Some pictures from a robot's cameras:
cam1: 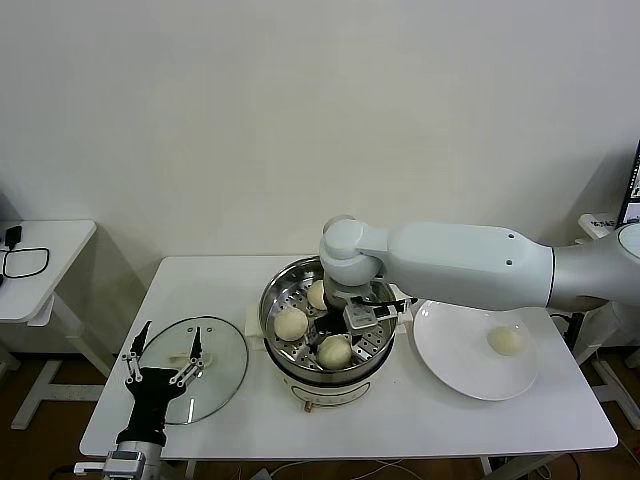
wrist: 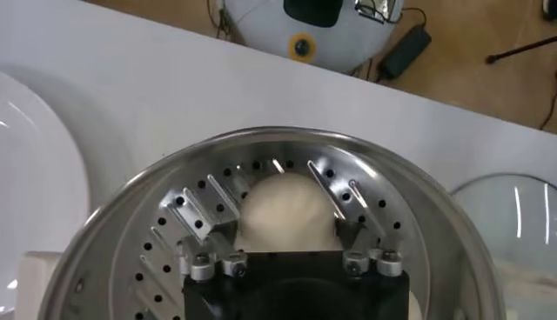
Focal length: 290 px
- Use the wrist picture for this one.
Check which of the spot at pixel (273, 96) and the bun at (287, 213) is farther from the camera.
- The spot at pixel (273, 96).
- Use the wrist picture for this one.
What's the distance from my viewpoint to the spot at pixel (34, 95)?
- 32.7 cm.
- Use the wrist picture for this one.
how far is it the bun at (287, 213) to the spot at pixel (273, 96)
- 19.7 cm.
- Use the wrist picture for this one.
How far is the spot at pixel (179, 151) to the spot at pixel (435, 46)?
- 131.1 cm.
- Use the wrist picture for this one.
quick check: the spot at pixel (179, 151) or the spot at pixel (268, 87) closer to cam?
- The spot at pixel (179, 151).
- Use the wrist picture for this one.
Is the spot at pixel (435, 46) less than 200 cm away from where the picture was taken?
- Yes.
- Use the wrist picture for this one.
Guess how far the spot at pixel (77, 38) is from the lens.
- 35.0 cm.
